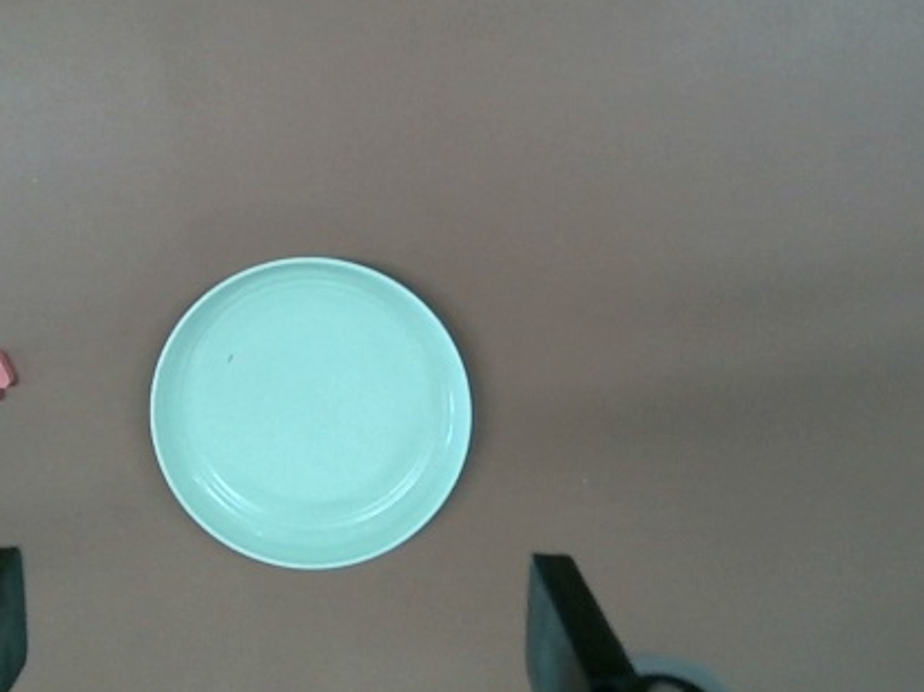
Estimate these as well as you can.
fingers to the green plate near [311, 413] forward along the approach axis (cm) = 37.8
